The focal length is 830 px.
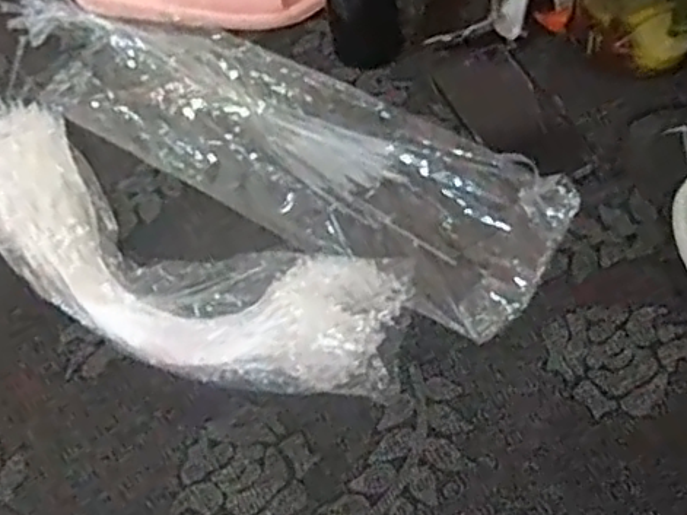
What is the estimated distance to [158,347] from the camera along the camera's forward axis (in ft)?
2.018

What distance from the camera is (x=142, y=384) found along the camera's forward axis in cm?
62.6

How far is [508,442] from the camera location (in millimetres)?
557

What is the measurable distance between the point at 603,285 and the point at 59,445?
405mm

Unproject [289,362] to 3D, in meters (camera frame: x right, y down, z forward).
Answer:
(-0.035, 0.072, 0.580)

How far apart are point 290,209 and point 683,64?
37.6 centimetres

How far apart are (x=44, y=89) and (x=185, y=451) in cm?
38.0

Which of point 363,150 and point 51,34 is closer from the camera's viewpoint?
point 363,150

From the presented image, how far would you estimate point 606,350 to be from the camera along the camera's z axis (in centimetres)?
57.9

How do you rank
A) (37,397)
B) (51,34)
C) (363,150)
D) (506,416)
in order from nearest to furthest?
(506,416), (37,397), (363,150), (51,34)

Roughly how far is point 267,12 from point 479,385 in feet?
1.393

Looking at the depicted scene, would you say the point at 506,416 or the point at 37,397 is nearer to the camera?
the point at 506,416

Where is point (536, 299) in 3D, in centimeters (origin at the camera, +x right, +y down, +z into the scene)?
(14.6, 3.2, 61.0)

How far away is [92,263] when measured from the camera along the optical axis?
0.647m

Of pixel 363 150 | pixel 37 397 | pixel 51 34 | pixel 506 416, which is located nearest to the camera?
pixel 506 416

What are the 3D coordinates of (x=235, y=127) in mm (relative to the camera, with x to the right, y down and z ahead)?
(-91, -113, 738)

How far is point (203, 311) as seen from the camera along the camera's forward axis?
0.615 metres

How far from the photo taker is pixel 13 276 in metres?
0.685

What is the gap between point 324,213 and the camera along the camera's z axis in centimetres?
67.9

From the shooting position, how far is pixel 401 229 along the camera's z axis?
2.172 ft

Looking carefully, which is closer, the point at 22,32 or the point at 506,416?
the point at 506,416

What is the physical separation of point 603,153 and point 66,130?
0.463 metres

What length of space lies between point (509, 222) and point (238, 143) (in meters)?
0.246
